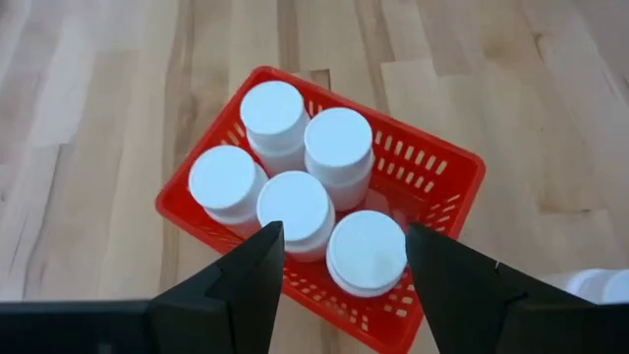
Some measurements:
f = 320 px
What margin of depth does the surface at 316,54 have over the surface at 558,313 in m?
0.234 metres
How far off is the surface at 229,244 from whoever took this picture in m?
0.178 metres
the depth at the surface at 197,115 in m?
0.267 metres
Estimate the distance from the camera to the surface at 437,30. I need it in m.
0.280 metres
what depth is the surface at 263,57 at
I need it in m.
0.284 metres
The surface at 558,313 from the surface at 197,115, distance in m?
0.269 metres
